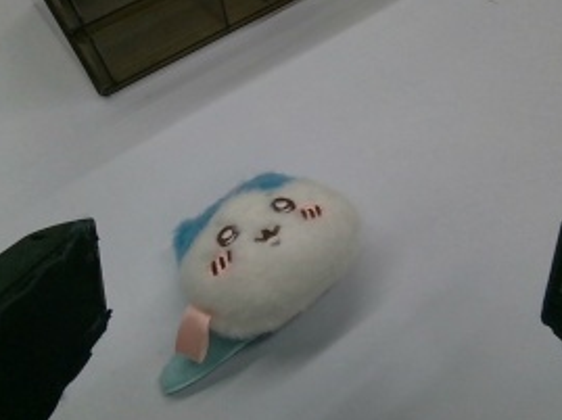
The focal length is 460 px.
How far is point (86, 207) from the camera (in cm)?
20.3
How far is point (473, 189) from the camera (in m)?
0.187
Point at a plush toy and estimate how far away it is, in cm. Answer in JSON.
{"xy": [264, 249], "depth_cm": 14.2}
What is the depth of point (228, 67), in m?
0.245
